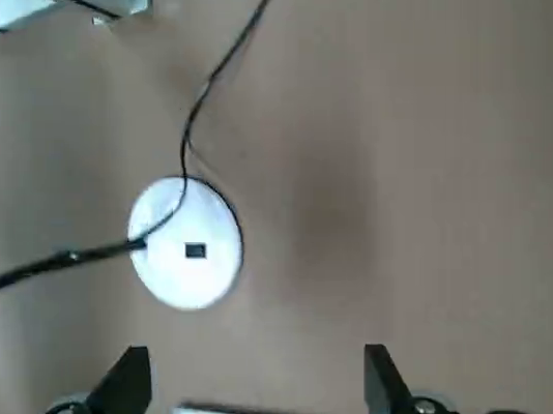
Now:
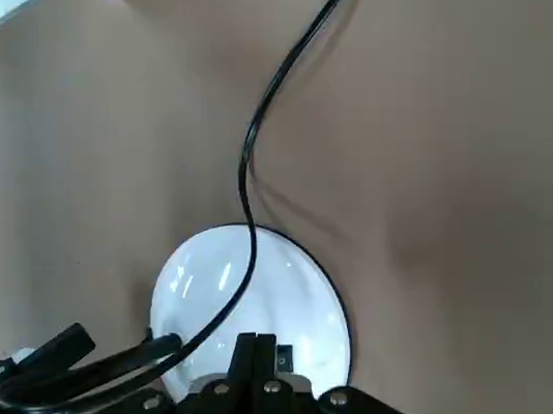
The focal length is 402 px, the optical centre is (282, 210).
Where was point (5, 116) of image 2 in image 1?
[23, 96]
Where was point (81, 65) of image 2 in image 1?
[79, 67]
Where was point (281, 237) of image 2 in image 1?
[205, 185]
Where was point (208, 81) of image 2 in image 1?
[164, 88]
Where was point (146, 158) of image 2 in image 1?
[125, 134]
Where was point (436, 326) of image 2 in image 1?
[281, 234]
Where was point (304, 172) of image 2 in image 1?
[218, 148]
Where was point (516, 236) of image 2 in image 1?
[318, 187]
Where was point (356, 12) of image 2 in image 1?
[247, 57]
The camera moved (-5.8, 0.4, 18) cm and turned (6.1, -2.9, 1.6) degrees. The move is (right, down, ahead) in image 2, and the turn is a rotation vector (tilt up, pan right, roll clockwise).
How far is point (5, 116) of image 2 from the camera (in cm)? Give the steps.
Same point in image 1: (23, 96)
Lens distortion: small
Corrected for the turn = (23, 96) rotated by (-6.1, 2.9, -1.6) degrees = (54, 150)
Shift in x = 54 - 5 = 49 px
Pixels from centre = 54 - 282 = -228 px
Depth = (focal length × move right - pixels from centre × move ahead) / shift = (402 × (-5.8) - (-228) × 18) / 49 = (-2331.6 - (-4104)) / 49 = 1772.4 / 49 = 36.2 cm
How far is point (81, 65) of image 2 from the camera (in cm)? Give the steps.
Same point in image 1: (79, 67)
Lens distortion: small
Corrected for the turn = (79, 67) rotated by (-6.1, 2.9, -1.6) degrees = (106, 121)
Shift in y = 121 - 65 = 56 px
Pixels from centre = 121 - 210 = -89 px
Depth = (focal length × move down - pixels from centre × move ahead) / shift = (402 × 0.4 - (-89) × 18) / 56 = (160.8 - (-1602)) / 56 = 1762.8 / 56 = 31.5 cm
